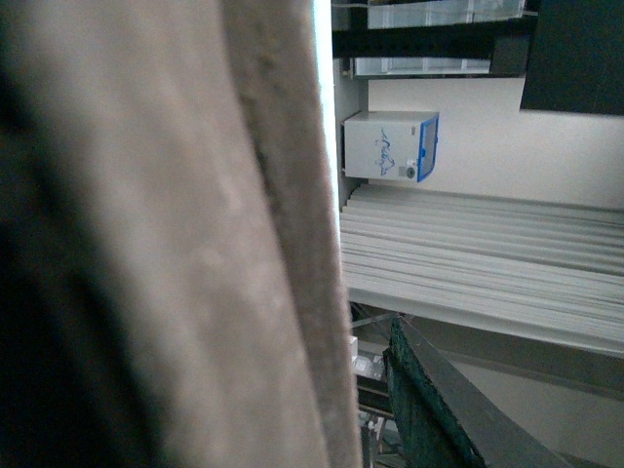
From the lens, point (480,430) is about 6.4 centimetres away.
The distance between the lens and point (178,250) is 5.9 centimetres.
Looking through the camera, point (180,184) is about 6.0 centimetres away.
